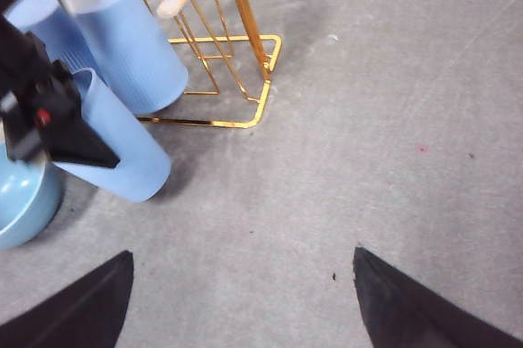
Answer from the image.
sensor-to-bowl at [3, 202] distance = 17.7 inches
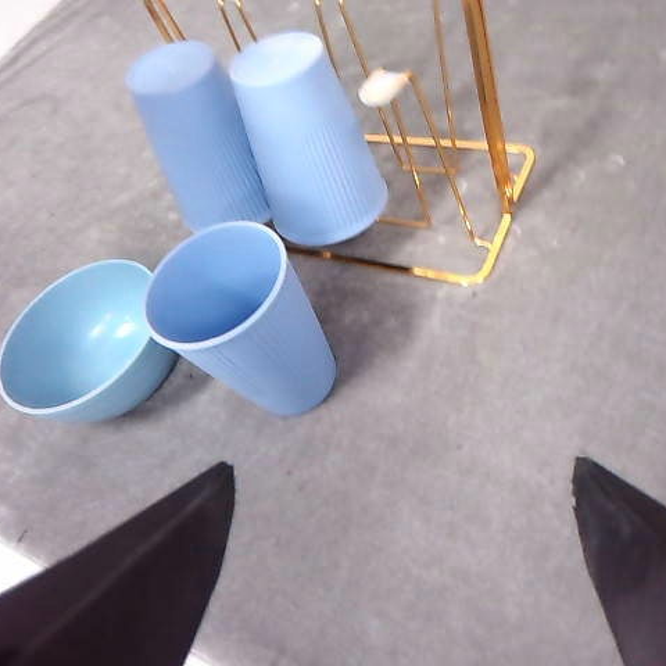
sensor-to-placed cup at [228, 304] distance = 15.1 inches
